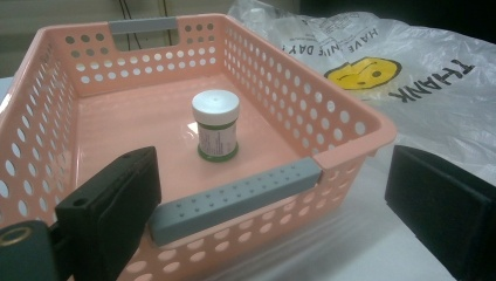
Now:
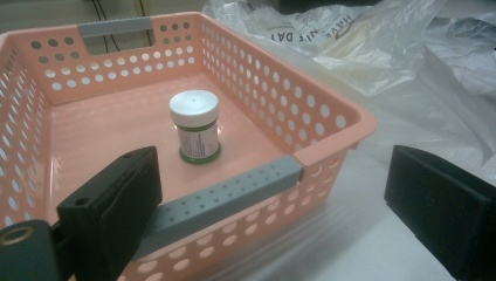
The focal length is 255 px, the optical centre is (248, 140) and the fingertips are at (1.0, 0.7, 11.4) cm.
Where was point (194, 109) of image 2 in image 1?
[215, 108]
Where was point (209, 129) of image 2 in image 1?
[229, 128]
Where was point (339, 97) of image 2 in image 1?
[360, 104]
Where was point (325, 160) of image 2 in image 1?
[342, 166]
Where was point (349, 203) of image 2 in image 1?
[364, 209]
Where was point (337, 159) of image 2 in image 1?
[354, 165]
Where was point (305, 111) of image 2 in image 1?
[324, 116]
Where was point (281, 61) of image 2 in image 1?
[302, 65]
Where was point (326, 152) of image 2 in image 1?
[345, 157]
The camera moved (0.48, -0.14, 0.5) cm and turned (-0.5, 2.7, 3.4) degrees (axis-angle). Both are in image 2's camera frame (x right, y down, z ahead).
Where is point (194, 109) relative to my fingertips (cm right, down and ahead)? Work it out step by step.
Match in image 1: (215, 108)
Lens distortion: small
With the camera's turn undone = (215, 108) rotated by (0.5, -2.7, -3.4) degrees = (201, 108)
Parallax in x = 201 - 194 = 7 px, too small to triangulate
Depth ≈ 20.2 cm
Right of the camera = (x - centre x) × depth / focal length = (194 - 248) × 20.2 / 255 = -4.3 cm
Down from the camera = (y - centre y) × depth / focal length = (109 - 140) × 20.2 / 255 = -2.5 cm
From the fingertips = (right, down, depth) - fingertips = (-4.3, -2.5, 20.2) - (1.0, 0.7, 11.4) = (-5.3, -3.2, 8.8) cm
Would the fingertips close on that exact spot? no
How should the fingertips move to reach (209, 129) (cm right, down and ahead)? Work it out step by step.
Match in image 1: (229, 128)
Lens distortion: small
With the camera's turn undone = (229, 128) rotated by (0.5, -2.7, -3.4) degrees = (216, 127)
Parallax in x = 216 - 209 = 7 px, too small to triangulate
Depth ≈ 21.3 cm
Right of the camera = (x - centre x) × depth / focal length = (209 - 248) × 21.3 / 255 = -3.3 cm
Down from the camera = (y - centre y) × depth / focal length = (129 - 140) × 21.3 / 255 = -0.9 cm
From the fingertips = (right, down, depth) - fingertips = (-3.3, -0.9, 21.3) - (1.0, 0.7, 11.4) = (-4.3, -1.6, 9.9) cm
Would the fingertips close on that exact spot? no
